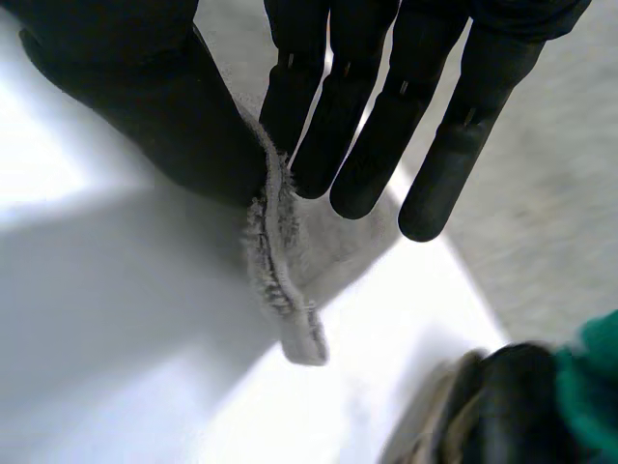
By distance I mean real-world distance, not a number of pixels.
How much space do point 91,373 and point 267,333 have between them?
92 mm

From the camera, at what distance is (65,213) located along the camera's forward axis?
0.518ft

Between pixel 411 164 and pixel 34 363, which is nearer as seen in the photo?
pixel 34 363

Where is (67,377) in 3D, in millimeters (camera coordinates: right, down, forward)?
(-83, 52, 131)

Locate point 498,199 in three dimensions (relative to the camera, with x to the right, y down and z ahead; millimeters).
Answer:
(265, -40, 520)

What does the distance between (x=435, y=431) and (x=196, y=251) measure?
0.561 ft

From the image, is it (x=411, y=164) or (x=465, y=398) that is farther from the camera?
(x=411, y=164)

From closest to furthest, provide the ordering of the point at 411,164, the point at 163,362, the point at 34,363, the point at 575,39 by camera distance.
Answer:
the point at 34,363
the point at 163,362
the point at 575,39
the point at 411,164

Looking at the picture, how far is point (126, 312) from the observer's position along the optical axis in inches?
6.19

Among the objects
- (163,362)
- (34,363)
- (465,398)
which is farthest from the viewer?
(465,398)

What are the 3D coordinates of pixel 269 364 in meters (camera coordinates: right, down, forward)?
(-0.019, 0.072, 0.200)

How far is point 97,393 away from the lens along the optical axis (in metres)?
0.135

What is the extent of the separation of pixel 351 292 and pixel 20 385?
212 millimetres

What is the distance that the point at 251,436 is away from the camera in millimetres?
172

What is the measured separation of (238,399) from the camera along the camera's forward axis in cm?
17.6

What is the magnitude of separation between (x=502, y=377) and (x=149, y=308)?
22.6cm

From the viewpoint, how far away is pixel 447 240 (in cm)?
56.4

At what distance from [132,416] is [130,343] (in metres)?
0.027

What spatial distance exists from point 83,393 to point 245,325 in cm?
8.3

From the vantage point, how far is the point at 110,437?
0.132 metres

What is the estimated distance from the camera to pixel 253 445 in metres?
0.171

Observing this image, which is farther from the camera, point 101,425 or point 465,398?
point 465,398

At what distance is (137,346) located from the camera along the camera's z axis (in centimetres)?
15.4
